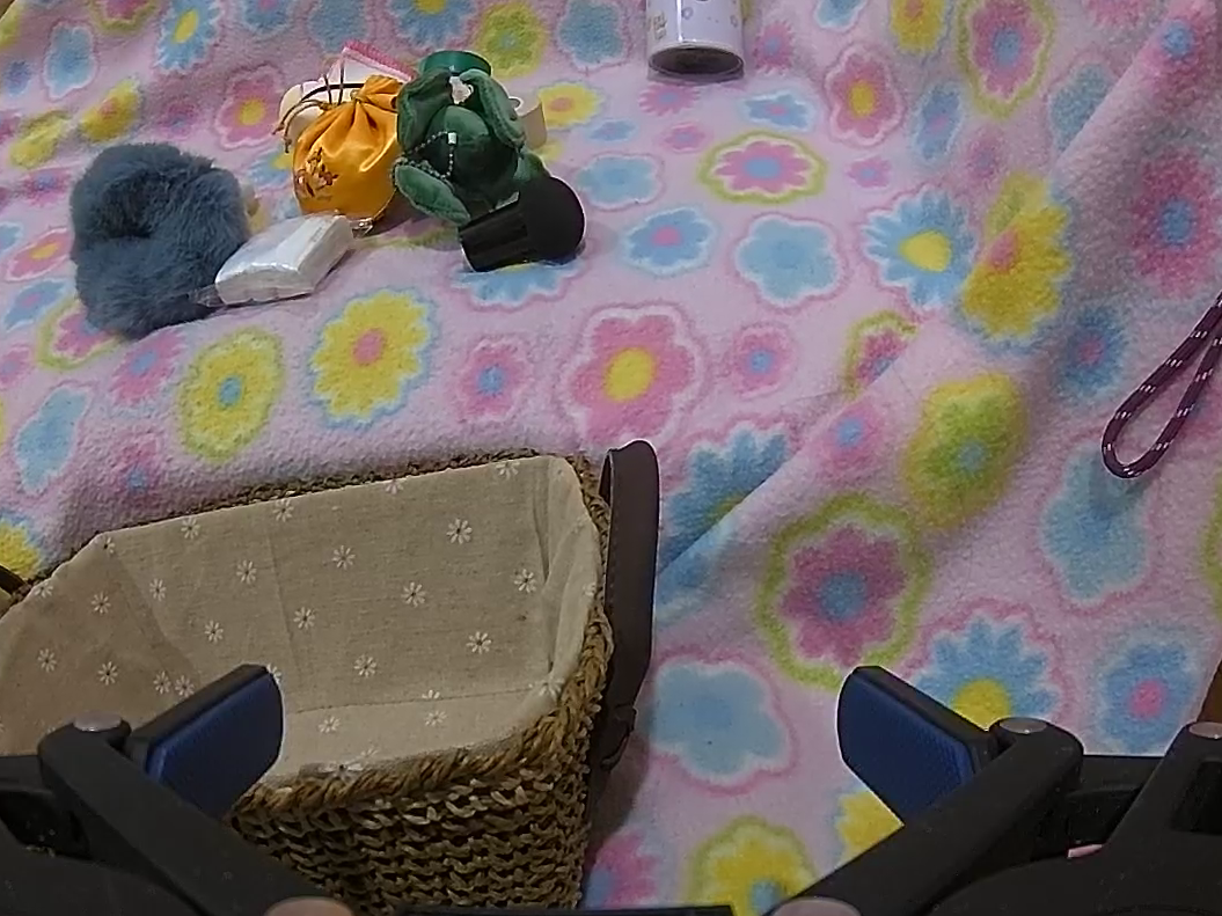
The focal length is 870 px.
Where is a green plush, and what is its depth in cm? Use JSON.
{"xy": [465, 161], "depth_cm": 39.4}
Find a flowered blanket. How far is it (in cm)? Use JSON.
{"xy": [870, 281], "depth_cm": 35.2}
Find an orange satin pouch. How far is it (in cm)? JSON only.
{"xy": [343, 155], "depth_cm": 41.0}
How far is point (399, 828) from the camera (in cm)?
17.1
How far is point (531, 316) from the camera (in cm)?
36.0
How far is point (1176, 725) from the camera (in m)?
0.25
